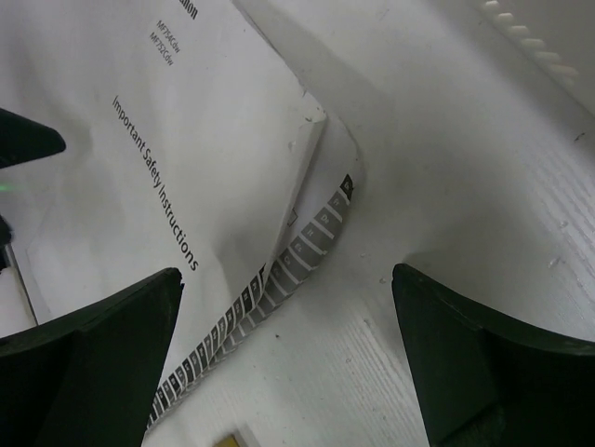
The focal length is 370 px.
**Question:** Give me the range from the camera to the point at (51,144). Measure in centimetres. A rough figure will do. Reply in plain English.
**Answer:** It's about 21 cm away.

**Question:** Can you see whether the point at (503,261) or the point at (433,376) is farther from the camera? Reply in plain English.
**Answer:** The point at (503,261) is deeper.

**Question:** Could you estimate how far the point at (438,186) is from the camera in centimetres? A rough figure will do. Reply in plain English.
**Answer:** Approximately 14 cm.

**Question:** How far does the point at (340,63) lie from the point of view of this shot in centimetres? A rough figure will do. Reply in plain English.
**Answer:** 16 cm from the camera.

